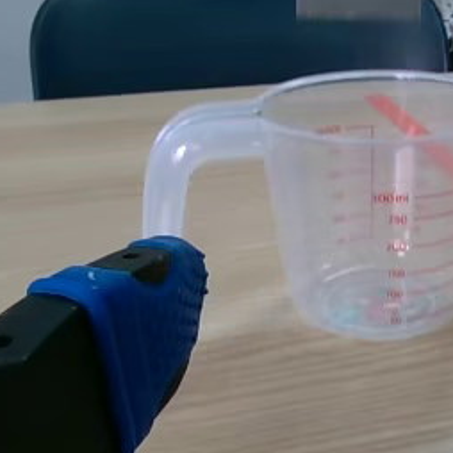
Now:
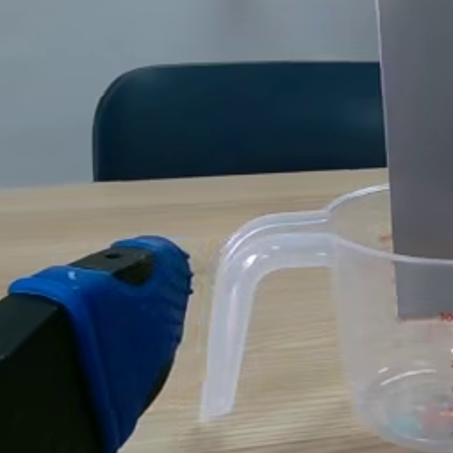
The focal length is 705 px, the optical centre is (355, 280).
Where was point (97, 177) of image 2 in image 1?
[37, 96]
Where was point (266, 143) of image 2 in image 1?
[212, 58]
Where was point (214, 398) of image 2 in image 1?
hidden
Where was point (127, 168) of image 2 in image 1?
[68, 86]
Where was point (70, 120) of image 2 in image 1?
[6, 41]
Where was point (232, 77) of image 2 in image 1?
out of view
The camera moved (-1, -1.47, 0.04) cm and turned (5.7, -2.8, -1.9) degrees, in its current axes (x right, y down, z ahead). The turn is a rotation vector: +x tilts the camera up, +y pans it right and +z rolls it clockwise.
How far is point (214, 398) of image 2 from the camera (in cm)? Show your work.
Match in image 1: hidden, so can't triangulate
Estimated depth ~ 27.9 cm
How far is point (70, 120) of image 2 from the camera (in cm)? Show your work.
Match in image 1: (6, 41)
Lens distortion: small
Without the rotation = (6, 41) rotated by (-5.7, 2.8, 1.9) degrees = (64, 111)
Disparity in y = 111 - 120 = -9 px, too small to triangulate
Estimated depth ~ 100.9 cm
